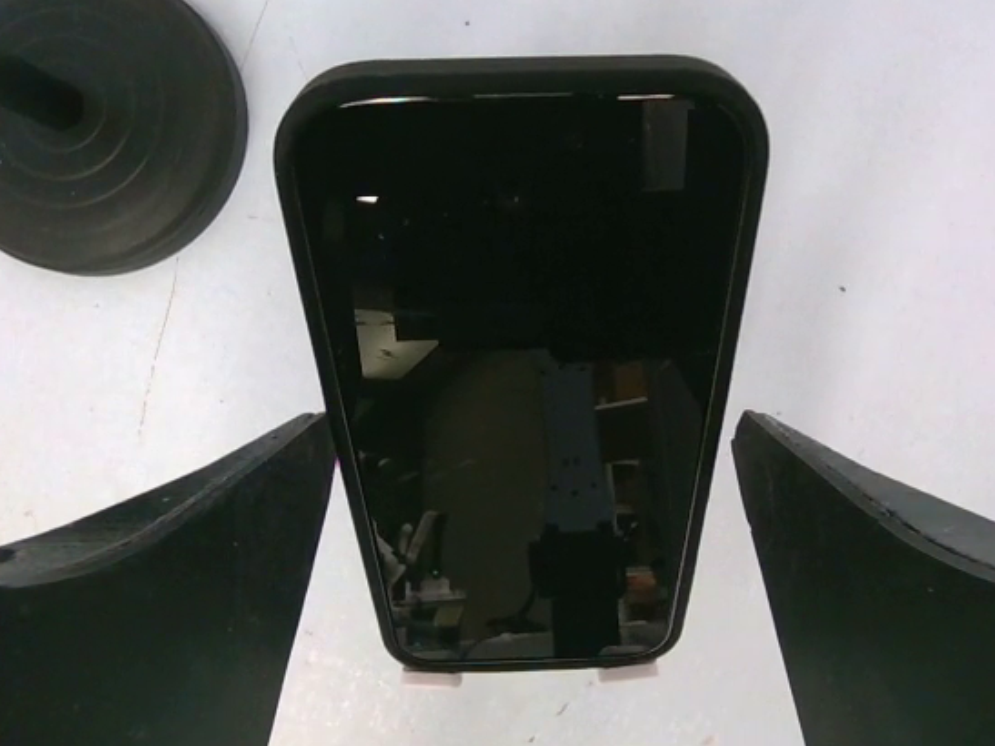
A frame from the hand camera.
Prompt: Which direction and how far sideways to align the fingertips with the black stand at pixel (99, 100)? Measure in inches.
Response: 6.0 inches to the left

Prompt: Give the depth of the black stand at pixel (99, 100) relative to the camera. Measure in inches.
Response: about 9.7 inches

